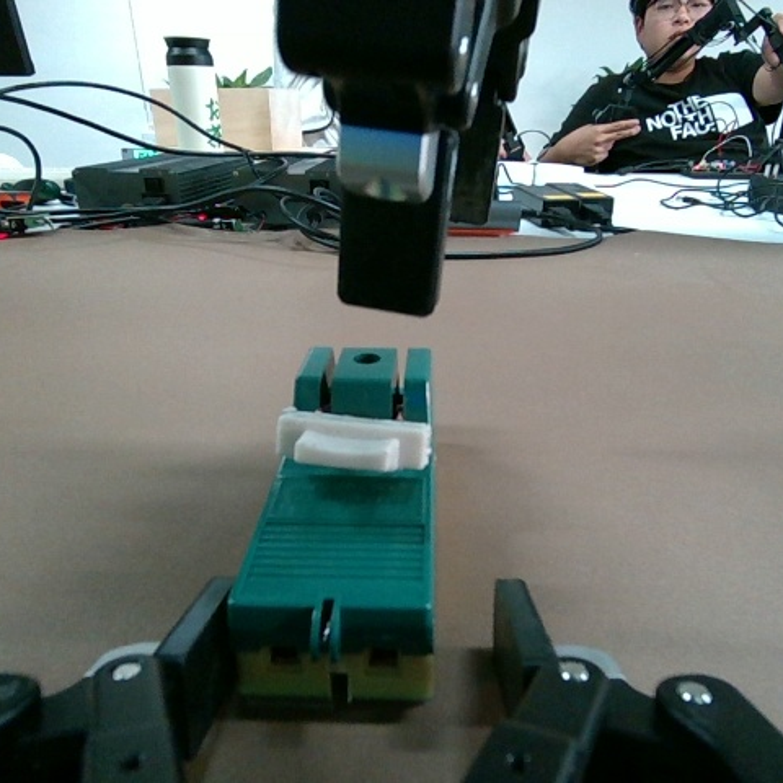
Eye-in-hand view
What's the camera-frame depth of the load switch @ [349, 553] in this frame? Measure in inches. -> 5.6 inches
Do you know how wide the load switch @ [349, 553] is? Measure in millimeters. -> 42 millimeters
